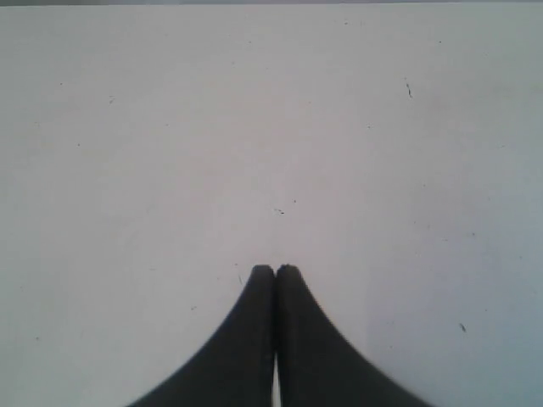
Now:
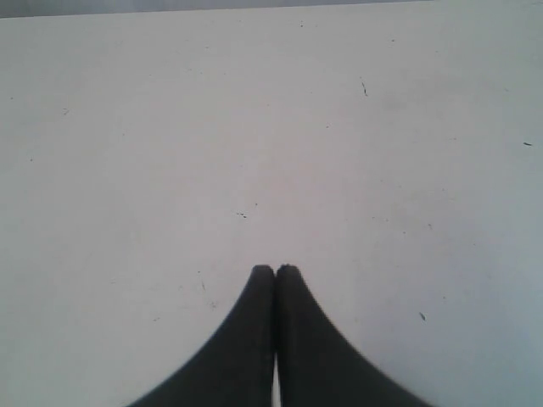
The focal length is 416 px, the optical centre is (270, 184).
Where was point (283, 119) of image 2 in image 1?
[324, 117]
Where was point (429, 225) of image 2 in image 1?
[473, 234]
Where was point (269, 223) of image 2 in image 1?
[306, 222]
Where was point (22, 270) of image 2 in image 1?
[66, 252]
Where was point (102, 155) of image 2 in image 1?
[145, 144]
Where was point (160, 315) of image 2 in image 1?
[197, 306]
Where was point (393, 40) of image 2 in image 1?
[440, 41]
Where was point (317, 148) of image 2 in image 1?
[358, 149]
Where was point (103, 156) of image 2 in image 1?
[145, 145]
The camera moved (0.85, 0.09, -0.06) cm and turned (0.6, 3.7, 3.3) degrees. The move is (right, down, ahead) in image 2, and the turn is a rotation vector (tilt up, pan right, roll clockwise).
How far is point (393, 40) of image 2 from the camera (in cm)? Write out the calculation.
Same point in image 1: (440, 41)
Lens distortion: small
Without the rotation = (440, 41) rotated by (-0.6, -3.7, -3.3) degrees = (401, 41)
Parallax in x = 401 - 393 = 8 px, too small to triangulate
Estimated depth ~ 48.7 cm
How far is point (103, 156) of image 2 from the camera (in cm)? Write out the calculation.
Same point in image 1: (145, 145)
Lens distortion: small
Without the rotation = (145, 145) rotated by (-0.6, -3.7, -3.3) degrees = (113, 157)
Parallax in x = 113 - 103 = 10 px
Pixels from centre = 113 - 270 = -157 px
Depth = (focal length * move right - pixels from centre * move ahead) / parallax = (416 * 0.85 - (-157) * (-0.06)) / 10 = (353.6 - 9.42) / 10 = 344.18 / 10 = 34.4 cm
